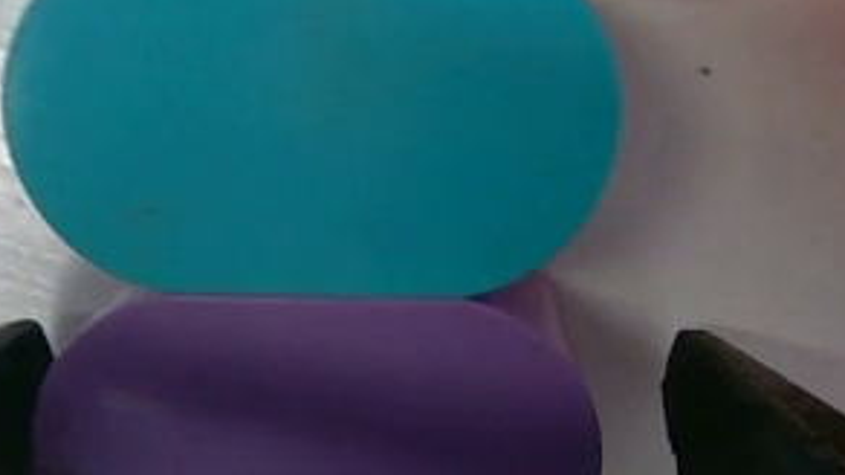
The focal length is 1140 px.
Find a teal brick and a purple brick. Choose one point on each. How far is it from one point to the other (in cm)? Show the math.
Teal brick: at (308, 108), depth ~ 11.6 cm
Purple brick: at (313, 450), depth ~ 12.5 cm
Offset in the image plane ~ 3.7 cm
Depth offset = 12.5 - 11.6 = 0.9 cm
Straight-line distance = sqrt(offset in the image plane**2 + depth offset**2) = sqrt(3.7**2 + 0.9**2) = 3.8 cm
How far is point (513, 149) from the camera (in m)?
0.12
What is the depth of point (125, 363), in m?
0.12
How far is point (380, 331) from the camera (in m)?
0.12
